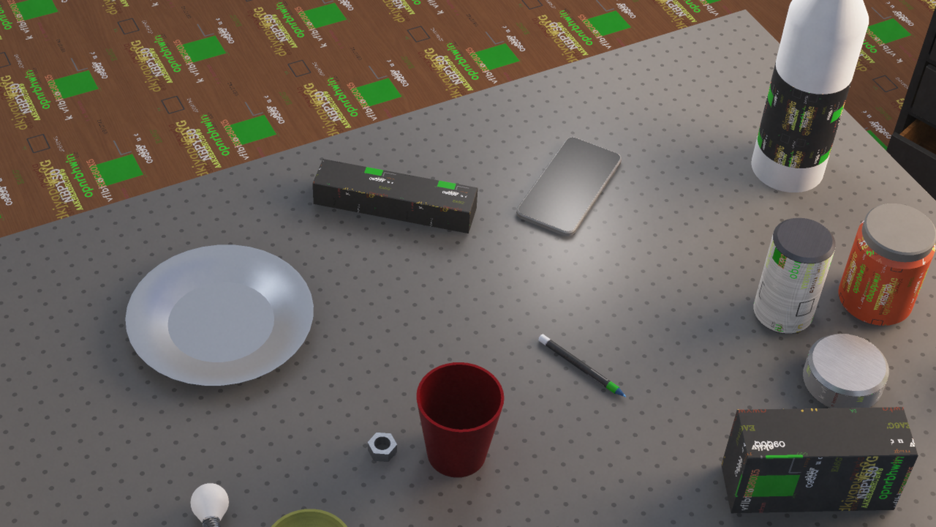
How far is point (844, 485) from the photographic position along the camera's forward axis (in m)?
1.48

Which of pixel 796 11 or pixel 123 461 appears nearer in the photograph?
pixel 123 461

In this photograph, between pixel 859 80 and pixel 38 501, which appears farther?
pixel 859 80

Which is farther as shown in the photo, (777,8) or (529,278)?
(777,8)

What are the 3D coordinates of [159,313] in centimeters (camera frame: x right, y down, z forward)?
(-33.3, 5.4, 164.1)

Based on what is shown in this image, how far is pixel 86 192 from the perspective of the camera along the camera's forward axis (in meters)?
2.95

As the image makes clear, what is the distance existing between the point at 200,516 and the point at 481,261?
1.490 ft

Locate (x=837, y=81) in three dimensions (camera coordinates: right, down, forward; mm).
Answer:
(413, -203, 1700)

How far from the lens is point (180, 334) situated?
1628 millimetres

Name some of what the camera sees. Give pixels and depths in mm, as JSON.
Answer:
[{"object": "cup", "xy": [458, 408], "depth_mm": 1540}, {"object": "can", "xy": [845, 372], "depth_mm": 1592}]

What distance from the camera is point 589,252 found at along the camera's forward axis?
174.1 centimetres

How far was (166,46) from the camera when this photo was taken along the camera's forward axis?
325.6 cm

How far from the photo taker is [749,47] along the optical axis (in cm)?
200.7

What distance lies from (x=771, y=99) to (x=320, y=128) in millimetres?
1492

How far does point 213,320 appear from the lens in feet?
5.39

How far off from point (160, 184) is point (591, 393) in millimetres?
1578

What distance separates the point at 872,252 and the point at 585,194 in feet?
1.14

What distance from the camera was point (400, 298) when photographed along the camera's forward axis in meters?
1.68
